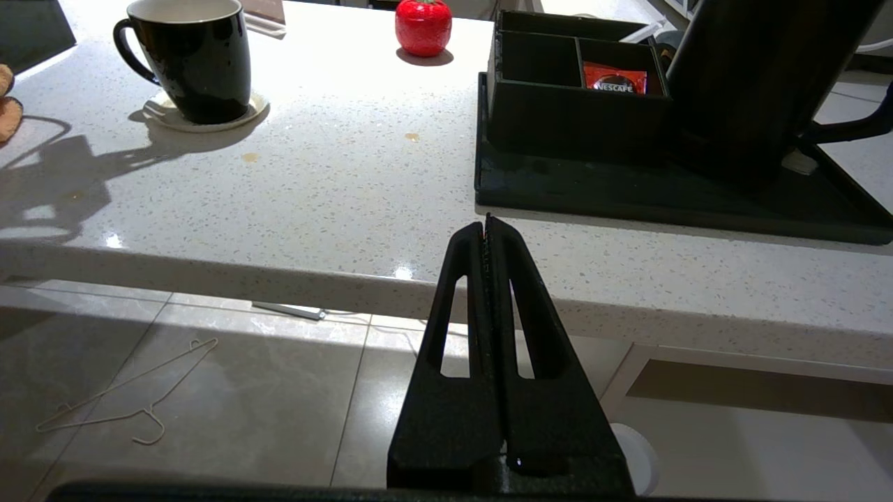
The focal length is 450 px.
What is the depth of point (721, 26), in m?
0.379
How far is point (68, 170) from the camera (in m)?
0.369
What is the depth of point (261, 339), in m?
1.258
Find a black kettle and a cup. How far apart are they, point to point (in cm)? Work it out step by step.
Black kettle: at (764, 53), depth ≈ 35.9 cm
Cup: at (190, 30), depth ≈ 36.4 cm
Offset in the image plane ≈ 47.0 cm
Depth offset = 36.4 − 35.9 = 0.5 cm
Total distance = √(offset in the image plane² + depth offset²) = √(47.0² + 0.5²) = 47.0 cm
